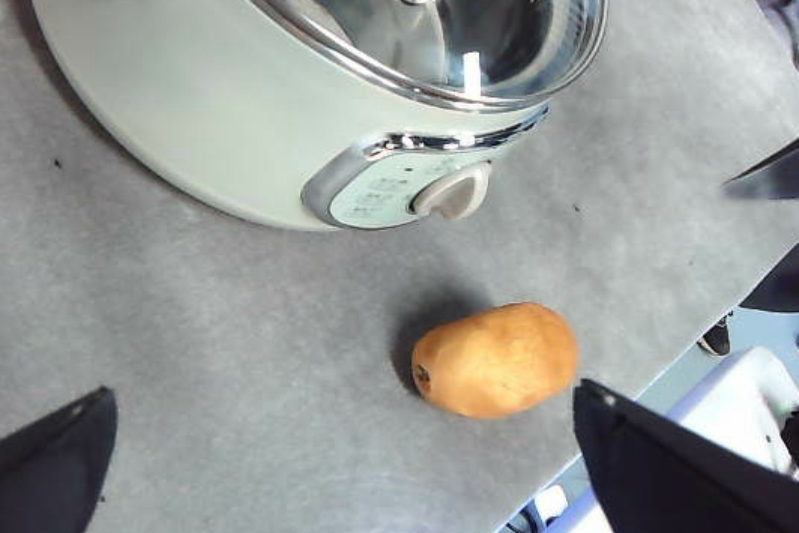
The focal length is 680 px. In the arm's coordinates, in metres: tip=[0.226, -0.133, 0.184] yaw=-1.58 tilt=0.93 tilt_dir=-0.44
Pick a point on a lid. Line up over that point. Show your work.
Lid: at (463, 8)
Spot straight below the gripper: (133, 510)
Error right in the picture: about 0.135 m
Error up in the picture: about 0.272 m
Picture right, in the arm's axes = (cos(yaw), sin(yaw)) = (cos(-1.58), sin(-1.58)) = (-0.009, -1.000)
Picture up, in the arm's axes = (-sin(yaw), cos(yaw)) = (1.000, -0.009)
Move = error right * picture right + error up * picture up = 0.135 * (-0.009, -1.000) + 0.272 * (1.000, -0.009) = (0.271, -0.137) m
Target = tip + move = (0.226, -0.133) + (0.271, -0.137) = (0.497, -0.270) m
Distance to move = sqrt(0.271^2 + (-0.137)^2) = 0.304 m
Lined up before the move (within 0.02 m)? 0.304 >= 0.02, so no
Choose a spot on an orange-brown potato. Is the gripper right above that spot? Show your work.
Orange-brown potato: at (490, 364)
Spot straight below the gripper: (133, 510)
Error right in the picture: about 0.154 m
Error up in the picture: about 0.070 m
Picture right, in the arm's axes = (cos(yaw), sin(yaw)) = (cos(-1.58), sin(-1.58)) = (-0.009, -1.000)
Picture up, in the arm's axes = (-sin(yaw), cos(yaw)) = (1.000, -0.009)
Move = error right * picture right + error up * picture up = 0.154 * (-0.009, -1.000) + 0.070 * (1.000, -0.009) = (0.069, -0.155) m
Target = tip + move = (0.226, -0.133) + (0.069, -0.155) = (0.295, -0.288) m
Distance to move = sqrt(0.069^2 + (-0.155)^2) = 0.170 m
Lined up (within 0.02 m)? 0.170 >= 0.02, so no
